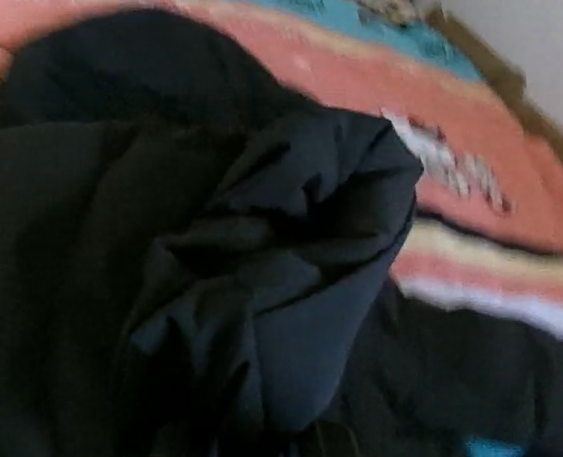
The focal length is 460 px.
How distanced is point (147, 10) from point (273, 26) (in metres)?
0.485

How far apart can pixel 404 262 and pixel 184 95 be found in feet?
0.939

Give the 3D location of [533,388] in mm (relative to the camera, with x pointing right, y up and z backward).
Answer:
(211, -128, -325)

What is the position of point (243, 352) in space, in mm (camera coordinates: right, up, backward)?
(-7, -23, -85)

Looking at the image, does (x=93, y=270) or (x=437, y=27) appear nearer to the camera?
(x=93, y=270)

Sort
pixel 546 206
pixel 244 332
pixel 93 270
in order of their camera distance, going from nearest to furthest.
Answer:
pixel 244 332
pixel 93 270
pixel 546 206

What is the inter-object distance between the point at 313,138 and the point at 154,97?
1.225 feet

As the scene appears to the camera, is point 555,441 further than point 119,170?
Yes

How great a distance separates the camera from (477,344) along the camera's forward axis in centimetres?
33.8

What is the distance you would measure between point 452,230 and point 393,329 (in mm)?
256

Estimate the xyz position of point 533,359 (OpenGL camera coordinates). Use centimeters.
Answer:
(22.5, -11.1, -35.4)

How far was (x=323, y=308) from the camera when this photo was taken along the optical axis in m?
0.091

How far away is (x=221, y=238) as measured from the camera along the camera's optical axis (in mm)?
100

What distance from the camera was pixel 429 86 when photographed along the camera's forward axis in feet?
3.074

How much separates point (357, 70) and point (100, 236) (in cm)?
83.0

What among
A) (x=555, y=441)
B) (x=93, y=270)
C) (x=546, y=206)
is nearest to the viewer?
(x=93, y=270)

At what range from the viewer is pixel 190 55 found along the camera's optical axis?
0.459m

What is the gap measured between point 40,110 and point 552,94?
1.094 m

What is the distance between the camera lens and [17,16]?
557 millimetres

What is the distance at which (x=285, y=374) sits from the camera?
0.091 m

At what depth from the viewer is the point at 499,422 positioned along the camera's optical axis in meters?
0.300

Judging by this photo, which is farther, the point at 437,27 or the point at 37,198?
the point at 437,27

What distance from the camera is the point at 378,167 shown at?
0.105 metres
